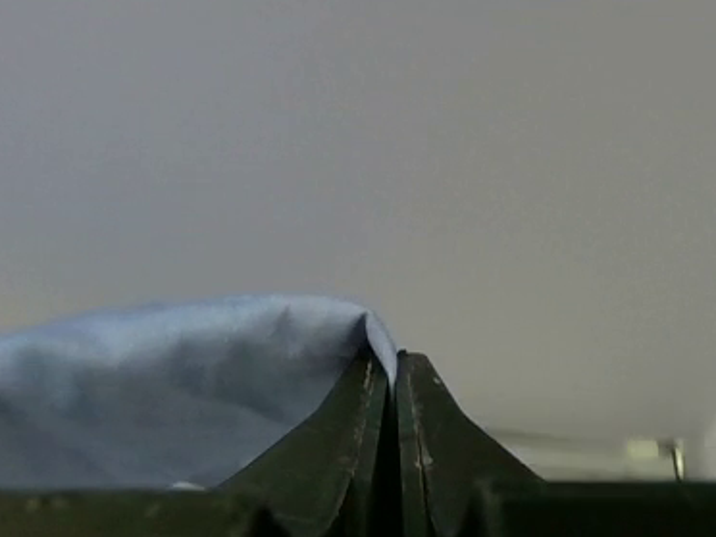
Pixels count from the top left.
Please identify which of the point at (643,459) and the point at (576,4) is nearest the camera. the point at (576,4)
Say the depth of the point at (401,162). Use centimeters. 37.8 centimeters
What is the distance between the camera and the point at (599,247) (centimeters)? 41.3 centimeters
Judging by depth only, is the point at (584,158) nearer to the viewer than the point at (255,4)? no
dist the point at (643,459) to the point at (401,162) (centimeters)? 28.8 centimeters
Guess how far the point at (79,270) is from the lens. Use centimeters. 47.2 centimeters
